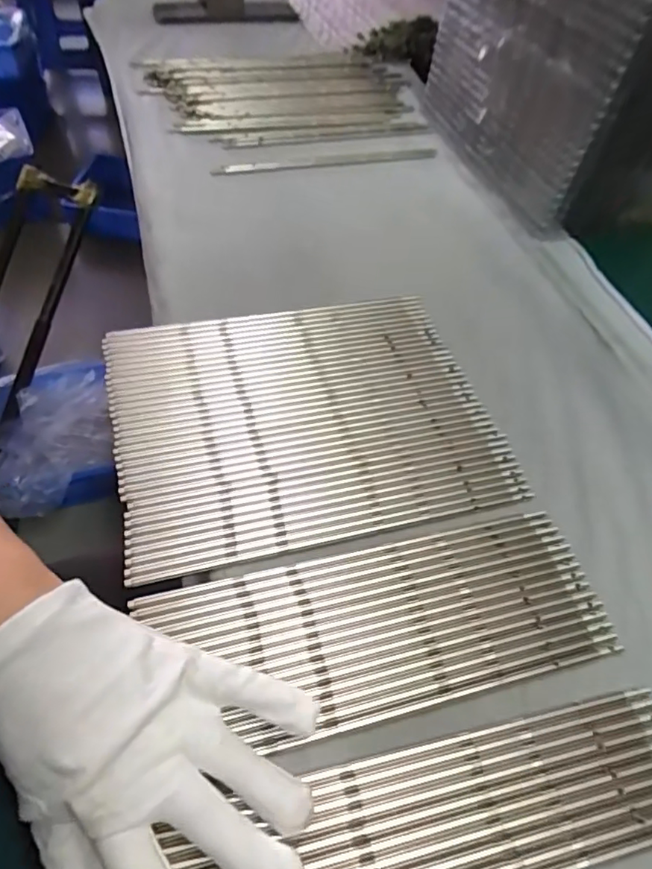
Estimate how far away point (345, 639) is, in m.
0.299
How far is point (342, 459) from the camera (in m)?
0.374
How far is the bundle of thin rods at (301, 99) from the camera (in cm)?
67.1
